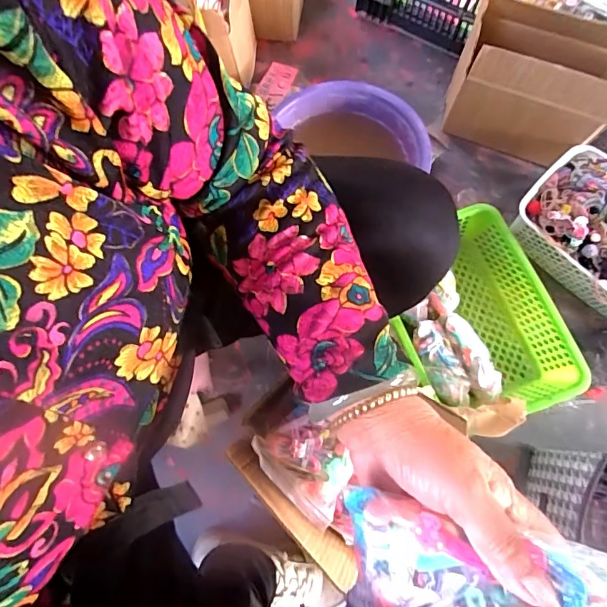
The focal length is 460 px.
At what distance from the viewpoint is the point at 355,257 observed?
1.041ft

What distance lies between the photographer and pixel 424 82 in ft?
3.060

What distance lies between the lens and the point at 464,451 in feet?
0.840

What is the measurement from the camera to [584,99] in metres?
0.703

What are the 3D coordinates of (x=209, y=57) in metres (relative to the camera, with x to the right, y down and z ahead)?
(-0.055, -0.143, 0.254)

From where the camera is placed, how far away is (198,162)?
0.261m

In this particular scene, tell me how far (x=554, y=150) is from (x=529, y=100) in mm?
119

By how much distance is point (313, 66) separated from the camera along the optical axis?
3.236 feet

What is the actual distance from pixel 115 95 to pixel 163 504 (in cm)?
37.2

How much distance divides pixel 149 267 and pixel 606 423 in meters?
0.803

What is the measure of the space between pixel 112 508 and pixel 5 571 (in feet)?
0.263

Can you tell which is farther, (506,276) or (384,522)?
(506,276)

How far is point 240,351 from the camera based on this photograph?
805mm

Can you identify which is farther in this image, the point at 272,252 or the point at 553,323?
the point at 553,323

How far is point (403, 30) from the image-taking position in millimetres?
958

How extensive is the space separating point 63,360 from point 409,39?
1015 mm

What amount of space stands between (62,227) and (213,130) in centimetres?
10.4

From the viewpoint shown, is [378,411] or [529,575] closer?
[529,575]

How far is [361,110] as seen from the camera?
0.847 m

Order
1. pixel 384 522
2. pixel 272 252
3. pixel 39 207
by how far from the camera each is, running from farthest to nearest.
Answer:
pixel 272 252, pixel 384 522, pixel 39 207

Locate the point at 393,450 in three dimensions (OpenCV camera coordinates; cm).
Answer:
(5.0, 8.3, 27.2)

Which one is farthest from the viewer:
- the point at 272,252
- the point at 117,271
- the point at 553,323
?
the point at 553,323

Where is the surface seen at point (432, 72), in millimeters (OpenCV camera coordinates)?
(264, -479, 935)
